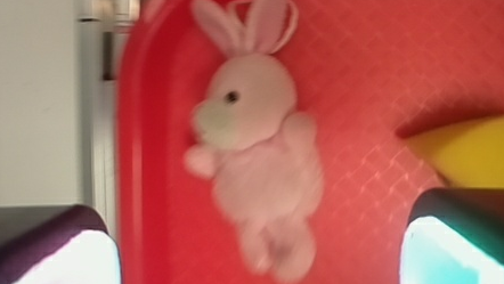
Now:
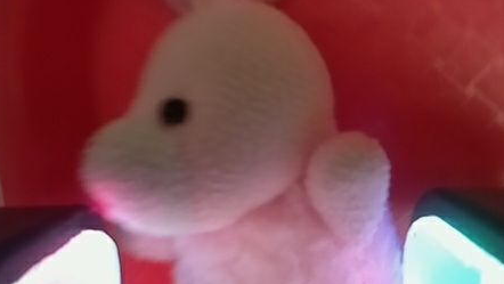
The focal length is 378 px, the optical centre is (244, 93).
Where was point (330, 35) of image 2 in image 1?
[298, 72]
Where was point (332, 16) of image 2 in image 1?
[300, 63]
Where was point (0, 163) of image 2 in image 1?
[123, 124]
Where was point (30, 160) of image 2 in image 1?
[138, 124]
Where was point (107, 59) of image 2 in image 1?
[181, 75]
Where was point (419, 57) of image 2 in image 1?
[340, 86]
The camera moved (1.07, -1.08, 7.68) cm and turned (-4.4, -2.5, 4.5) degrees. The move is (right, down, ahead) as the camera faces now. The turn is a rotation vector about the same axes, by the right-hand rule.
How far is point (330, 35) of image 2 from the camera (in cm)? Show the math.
Match in image 1: (298, 72)
Lens distortion: small
With the camera's turn undone = (298, 72) rotated by (4.4, 2.5, -4.5) degrees = (312, 38)
Disparity in x = 312 − 330 = -18 px
Pixels from centre = 312 − 244 = 68 px
Depth = (focal length × move right − pixels from centre × move ahead) / disparity = (378 × 1.07 − 68 × 7.68) / (-18) = (404.46 − 522.24) / (-18) = -117.78 / (-18) = 6.5 cm
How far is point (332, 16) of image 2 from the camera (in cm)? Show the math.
Match in image 1: (300, 63)
Lens distortion: small
With the camera's turn undone = (300, 63) rotated by (4.4, 2.5, -4.5) degrees = (314, 28)
Disparity in x = 314 − 332 = -18 px
Pixels from centre = 314 − 244 = 70 px
Depth = (focal length × move right − pixels from centre × move ahead) / disparity = (378 × 1.07 − 70 × 7.68) / (-18) = (404.46 − 537.6) / (-18) = -133.14 / (-18) = 7.4 cm
